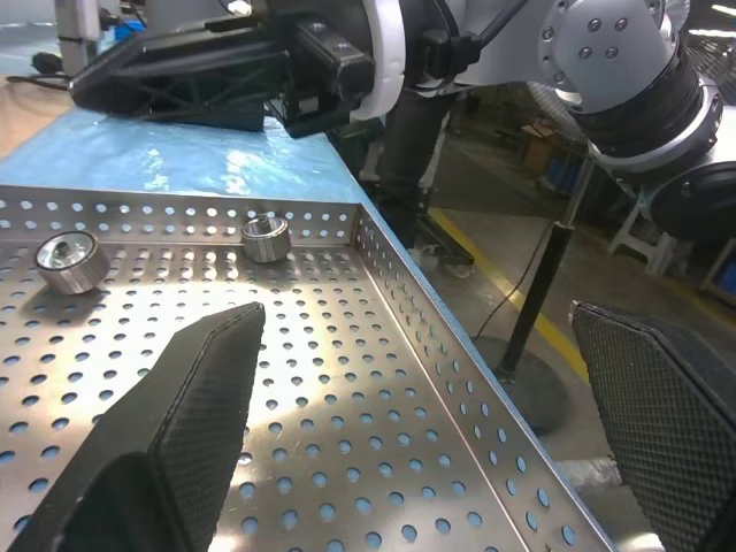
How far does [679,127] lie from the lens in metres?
0.229

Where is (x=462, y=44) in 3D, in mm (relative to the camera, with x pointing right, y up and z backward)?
(38, 92, -172)

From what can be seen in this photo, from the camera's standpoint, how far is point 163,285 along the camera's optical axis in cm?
29.0

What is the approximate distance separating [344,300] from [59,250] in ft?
0.582

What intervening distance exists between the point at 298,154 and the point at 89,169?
25.5 cm

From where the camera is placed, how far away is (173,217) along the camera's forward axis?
33.9cm

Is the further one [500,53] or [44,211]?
[44,211]

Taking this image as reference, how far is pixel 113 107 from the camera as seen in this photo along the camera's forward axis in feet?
0.554

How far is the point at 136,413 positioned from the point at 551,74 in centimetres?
21.9

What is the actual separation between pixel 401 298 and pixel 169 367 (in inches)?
9.15

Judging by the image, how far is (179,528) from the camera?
6.3 centimetres

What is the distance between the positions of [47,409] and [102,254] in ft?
0.360

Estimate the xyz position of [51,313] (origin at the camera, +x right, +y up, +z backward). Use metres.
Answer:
(-0.177, -0.018, -0.252)

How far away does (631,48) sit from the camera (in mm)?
194

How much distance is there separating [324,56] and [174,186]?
32.0 cm

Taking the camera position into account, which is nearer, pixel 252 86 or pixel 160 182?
pixel 252 86

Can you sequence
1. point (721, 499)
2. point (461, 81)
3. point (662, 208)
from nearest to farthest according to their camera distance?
point (721, 499)
point (461, 81)
point (662, 208)

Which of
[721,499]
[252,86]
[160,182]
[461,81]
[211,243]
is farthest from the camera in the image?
[160,182]

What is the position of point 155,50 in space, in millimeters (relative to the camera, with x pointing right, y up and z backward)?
(-76, 85, -162)

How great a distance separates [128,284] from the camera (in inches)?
11.23

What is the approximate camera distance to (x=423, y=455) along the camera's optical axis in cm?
20.4

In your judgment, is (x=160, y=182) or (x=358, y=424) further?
(x=160, y=182)

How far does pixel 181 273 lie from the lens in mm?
304
